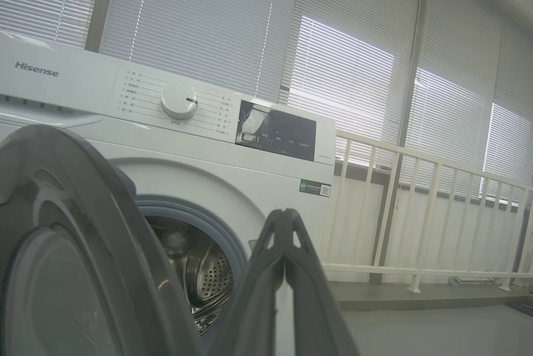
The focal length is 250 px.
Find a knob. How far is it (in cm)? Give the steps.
Pixel: (179, 103)
Endpoints: (161, 101), (197, 101)
Span in pixels = 197 − 161 = 36 px
True span ≈ 5.6 cm
Depth = focal length × true span ÷ span in pixels = 250 × 5.6 ÷ 36 = 38.9 cm
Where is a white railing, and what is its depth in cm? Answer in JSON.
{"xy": [482, 256], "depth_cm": 147.1}
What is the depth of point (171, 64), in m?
1.08
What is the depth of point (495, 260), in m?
1.50
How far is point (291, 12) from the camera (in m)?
1.24
